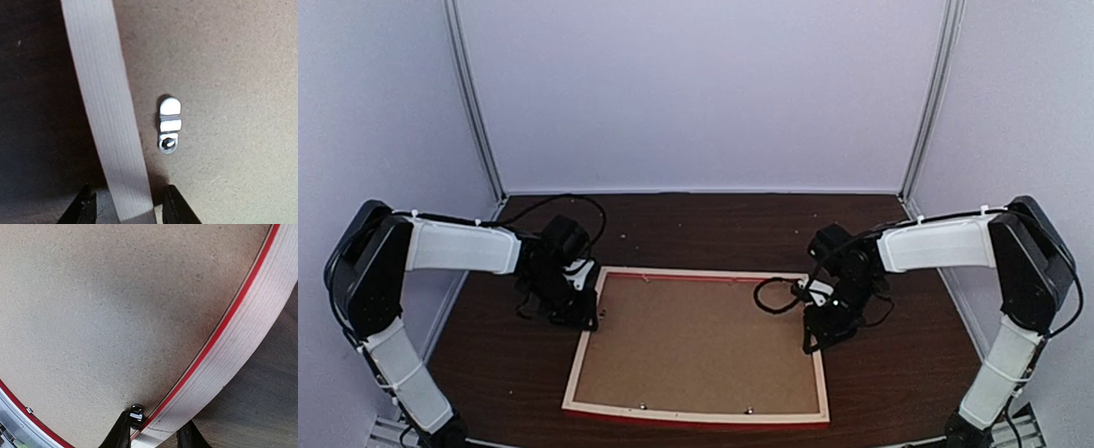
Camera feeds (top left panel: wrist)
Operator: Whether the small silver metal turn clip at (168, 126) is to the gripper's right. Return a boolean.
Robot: true
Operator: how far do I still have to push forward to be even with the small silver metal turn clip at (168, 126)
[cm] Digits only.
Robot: 1.1
